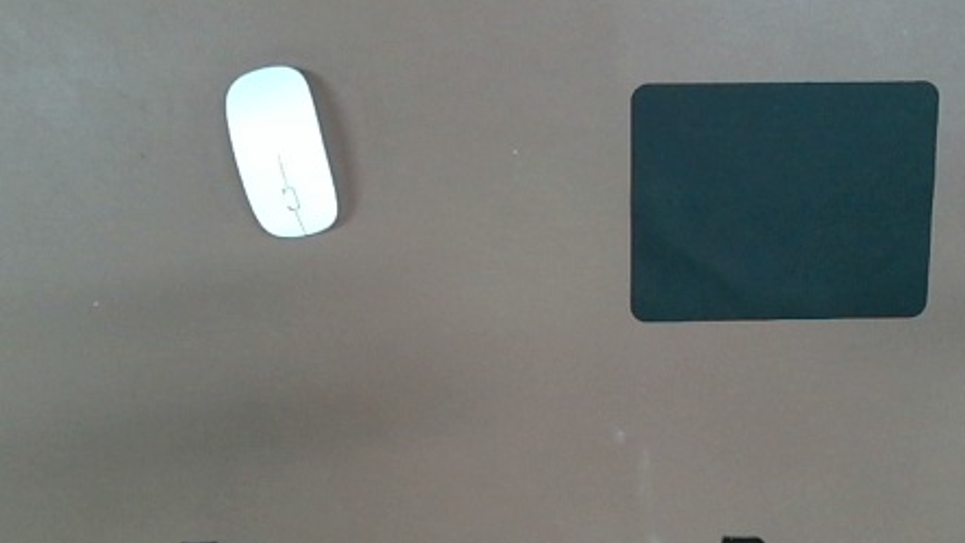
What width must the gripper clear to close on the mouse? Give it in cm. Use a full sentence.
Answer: The width across the mouse works out to 5.9 cm.
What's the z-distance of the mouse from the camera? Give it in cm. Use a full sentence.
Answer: Looking through the camera, the mouse is about 55.4 cm away.
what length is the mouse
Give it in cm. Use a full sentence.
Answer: Along its longest axis, the mouse measures 11.3 cm.
